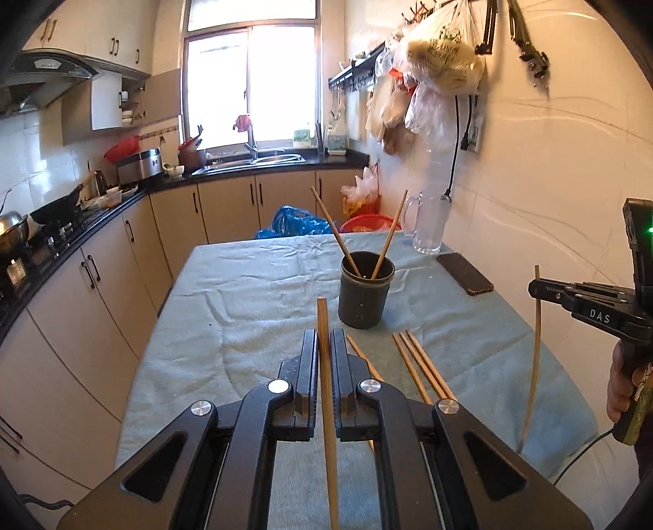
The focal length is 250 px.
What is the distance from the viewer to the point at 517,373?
0.290 metres

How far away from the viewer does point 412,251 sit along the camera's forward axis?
24.89 inches

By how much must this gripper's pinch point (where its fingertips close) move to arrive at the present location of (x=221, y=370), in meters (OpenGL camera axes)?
(-0.145, -0.106, -0.185)

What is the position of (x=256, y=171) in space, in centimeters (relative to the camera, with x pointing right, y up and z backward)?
(-40.1, 59.9, -137.7)

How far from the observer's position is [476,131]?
0.564 metres

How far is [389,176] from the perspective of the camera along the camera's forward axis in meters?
1.231

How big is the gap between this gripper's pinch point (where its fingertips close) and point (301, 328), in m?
0.276

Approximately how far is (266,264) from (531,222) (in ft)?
2.186

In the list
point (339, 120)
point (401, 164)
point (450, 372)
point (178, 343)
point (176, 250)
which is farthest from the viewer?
point (339, 120)

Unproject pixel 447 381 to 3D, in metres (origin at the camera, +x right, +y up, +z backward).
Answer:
(0.174, -0.155, -0.301)

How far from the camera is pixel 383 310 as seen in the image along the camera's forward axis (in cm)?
40.1

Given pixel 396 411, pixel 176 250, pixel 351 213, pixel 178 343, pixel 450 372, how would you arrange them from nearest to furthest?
pixel 396 411
pixel 450 372
pixel 178 343
pixel 351 213
pixel 176 250

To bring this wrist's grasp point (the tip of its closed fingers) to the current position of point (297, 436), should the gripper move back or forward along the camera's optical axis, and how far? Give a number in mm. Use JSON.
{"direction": "back", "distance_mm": 68}

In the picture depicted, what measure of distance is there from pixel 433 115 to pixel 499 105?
25.1cm

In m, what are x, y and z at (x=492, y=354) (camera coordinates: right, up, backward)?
(0.278, -0.136, -0.332)

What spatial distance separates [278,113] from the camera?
5.672ft

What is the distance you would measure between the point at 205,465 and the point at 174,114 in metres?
2.227

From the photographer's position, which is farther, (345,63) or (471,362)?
(345,63)

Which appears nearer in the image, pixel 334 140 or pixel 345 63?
pixel 345 63

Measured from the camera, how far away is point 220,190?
138.2 cm

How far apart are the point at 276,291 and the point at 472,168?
26.75 inches

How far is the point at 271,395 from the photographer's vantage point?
68 millimetres

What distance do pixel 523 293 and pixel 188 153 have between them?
199.1 centimetres

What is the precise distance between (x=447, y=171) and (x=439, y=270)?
44.4 centimetres

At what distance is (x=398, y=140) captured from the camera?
3.375ft

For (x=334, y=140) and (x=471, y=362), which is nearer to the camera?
(x=471, y=362)

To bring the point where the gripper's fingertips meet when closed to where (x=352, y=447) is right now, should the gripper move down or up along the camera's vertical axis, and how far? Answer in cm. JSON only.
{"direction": "down", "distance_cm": 16.3}
